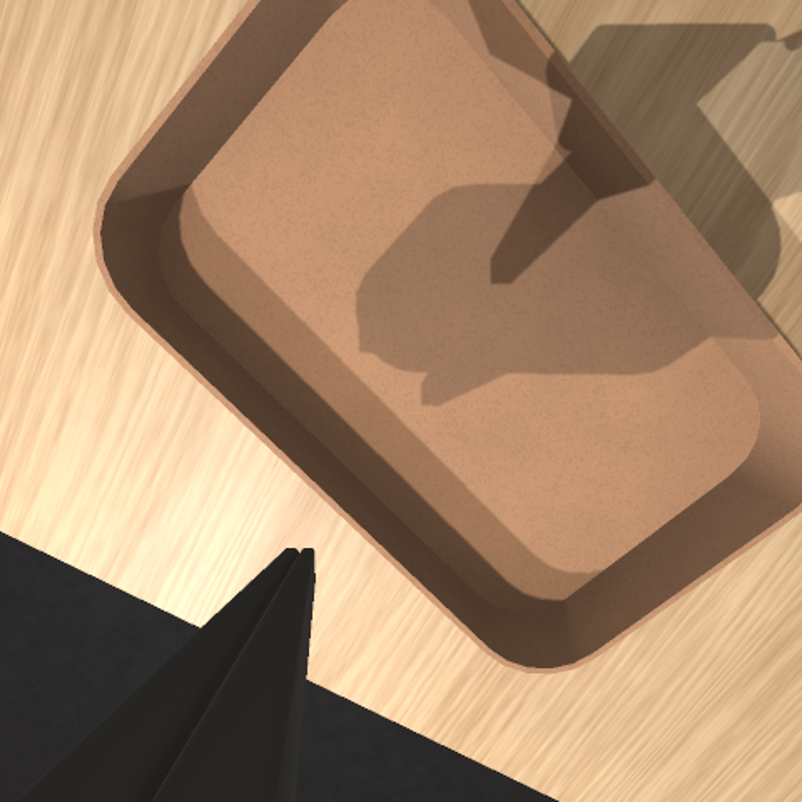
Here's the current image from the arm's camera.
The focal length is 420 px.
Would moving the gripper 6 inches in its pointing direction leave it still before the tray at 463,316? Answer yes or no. no
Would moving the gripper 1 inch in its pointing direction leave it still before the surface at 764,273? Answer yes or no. yes
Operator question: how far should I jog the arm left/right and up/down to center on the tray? 2.0 inches to the right, 2.6 inches up
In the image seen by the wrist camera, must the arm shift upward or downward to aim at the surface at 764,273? up
